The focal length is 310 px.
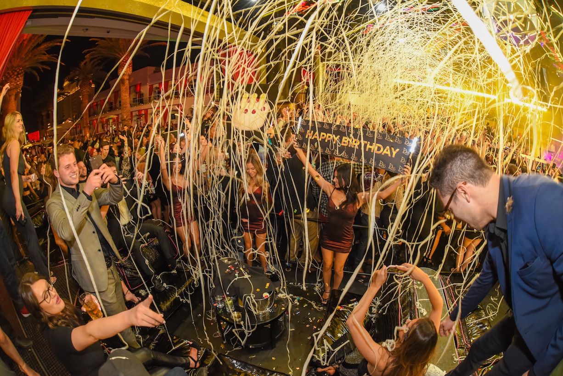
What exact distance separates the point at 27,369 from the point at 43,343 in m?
0.79

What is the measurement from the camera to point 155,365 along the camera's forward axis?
1.98 meters

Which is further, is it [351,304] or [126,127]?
[126,127]

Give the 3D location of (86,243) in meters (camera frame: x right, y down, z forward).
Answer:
(-1.37, 0.39, 2.18)

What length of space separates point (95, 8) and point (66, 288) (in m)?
3.89

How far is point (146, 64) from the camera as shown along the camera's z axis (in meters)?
7.30

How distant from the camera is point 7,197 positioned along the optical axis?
2.76m

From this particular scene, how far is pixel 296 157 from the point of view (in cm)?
366

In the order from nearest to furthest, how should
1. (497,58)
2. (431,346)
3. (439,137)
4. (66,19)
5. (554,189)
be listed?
(497,58) → (554,189) → (431,346) → (439,137) → (66,19)

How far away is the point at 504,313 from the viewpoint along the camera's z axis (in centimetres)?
279

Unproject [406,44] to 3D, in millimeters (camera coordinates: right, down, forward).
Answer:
(1236, -1420, 3066)

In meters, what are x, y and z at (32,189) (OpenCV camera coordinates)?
(-3.87, 0.03, 4.82)

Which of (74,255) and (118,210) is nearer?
(74,255)

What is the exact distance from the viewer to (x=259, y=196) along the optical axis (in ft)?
10.9

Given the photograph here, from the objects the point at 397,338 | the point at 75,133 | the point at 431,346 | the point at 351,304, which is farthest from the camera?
the point at 75,133

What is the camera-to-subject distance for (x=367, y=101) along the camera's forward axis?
4.26 metres

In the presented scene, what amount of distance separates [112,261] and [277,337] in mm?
1546

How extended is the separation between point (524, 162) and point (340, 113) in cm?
267

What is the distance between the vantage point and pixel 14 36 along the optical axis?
372 centimetres

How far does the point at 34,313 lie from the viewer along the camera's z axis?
5.12ft

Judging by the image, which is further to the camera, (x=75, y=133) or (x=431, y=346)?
(x=75, y=133)

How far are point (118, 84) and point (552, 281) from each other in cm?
898

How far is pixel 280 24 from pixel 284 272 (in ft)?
10.2
